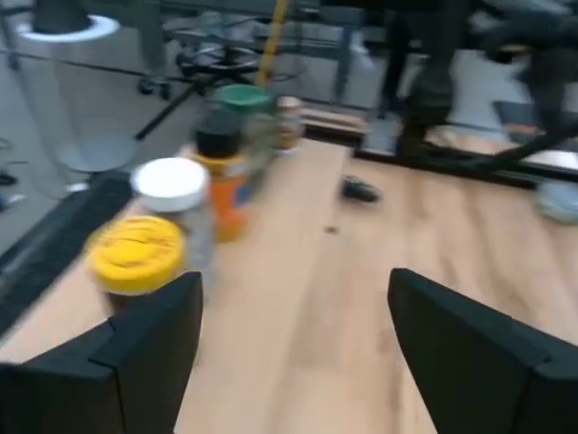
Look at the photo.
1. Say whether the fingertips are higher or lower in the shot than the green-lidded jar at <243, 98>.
lower
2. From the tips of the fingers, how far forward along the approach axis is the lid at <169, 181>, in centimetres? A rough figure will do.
15
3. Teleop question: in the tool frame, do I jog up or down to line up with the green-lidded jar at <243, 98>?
up
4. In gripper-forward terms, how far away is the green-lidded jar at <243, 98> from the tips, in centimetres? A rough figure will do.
28
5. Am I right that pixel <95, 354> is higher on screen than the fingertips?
no
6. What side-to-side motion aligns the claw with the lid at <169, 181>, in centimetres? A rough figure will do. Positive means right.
-7
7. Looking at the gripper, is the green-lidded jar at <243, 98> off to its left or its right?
left
